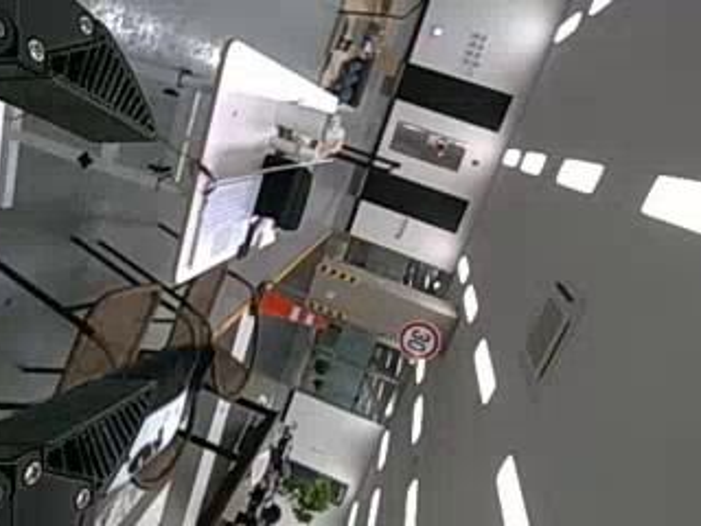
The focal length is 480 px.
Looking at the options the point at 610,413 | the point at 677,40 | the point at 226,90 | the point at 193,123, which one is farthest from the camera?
the point at 677,40

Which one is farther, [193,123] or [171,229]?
[171,229]

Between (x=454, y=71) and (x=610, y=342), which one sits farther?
(x=454, y=71)

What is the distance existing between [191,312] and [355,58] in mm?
3814

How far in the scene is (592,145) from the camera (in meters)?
4.81

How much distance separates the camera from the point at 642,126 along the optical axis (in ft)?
12.82

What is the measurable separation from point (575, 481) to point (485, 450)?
1.69 meters

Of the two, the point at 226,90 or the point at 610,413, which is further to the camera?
the point at 610,413

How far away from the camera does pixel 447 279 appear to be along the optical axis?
9296 millimetres

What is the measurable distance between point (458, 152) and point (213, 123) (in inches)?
315.84

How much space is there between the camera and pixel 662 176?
3.29 meters

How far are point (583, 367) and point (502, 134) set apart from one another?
5.93 metres

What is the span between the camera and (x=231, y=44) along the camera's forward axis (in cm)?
101.4

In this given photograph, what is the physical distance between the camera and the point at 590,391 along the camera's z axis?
126.28 inches

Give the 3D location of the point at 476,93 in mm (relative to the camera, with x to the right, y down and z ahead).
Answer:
(2169, -2947, 8310)

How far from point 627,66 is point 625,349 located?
3.14 m

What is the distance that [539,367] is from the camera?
13.313ft

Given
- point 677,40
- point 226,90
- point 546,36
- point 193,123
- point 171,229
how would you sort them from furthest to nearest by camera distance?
1. point 546,36
2. point 677,40
3. point 171,229
4. point 193,123
5. point 226,90

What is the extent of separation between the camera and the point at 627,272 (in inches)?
129.21

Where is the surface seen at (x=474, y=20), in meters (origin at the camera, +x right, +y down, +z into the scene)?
(2.052, -4.044, 7.967)

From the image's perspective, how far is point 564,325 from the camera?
3.91 metres

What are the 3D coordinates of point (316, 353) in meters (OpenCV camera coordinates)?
(-0.739, 1.943, 10.115)

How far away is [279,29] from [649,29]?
11.874ft
